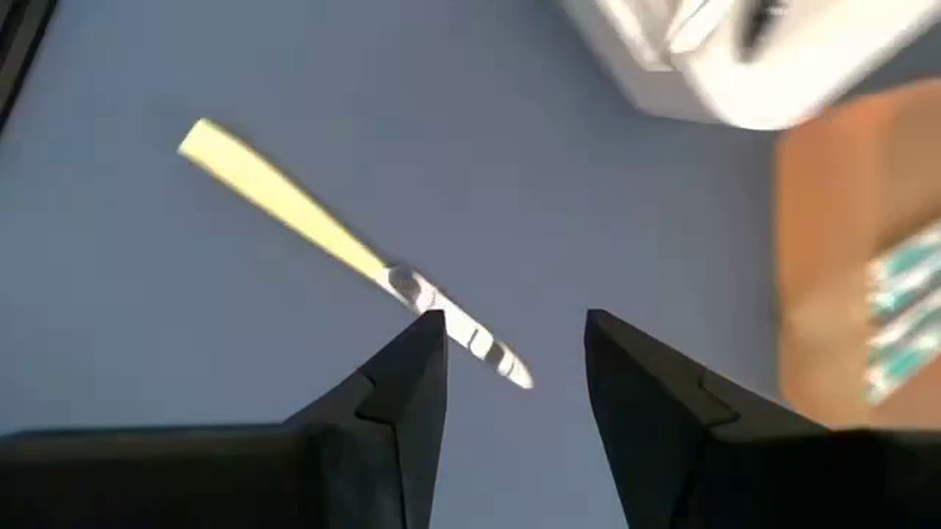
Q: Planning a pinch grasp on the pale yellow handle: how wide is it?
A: Just about 0.7 inches.
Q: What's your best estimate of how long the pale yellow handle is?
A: Estimated 4.4 inches.
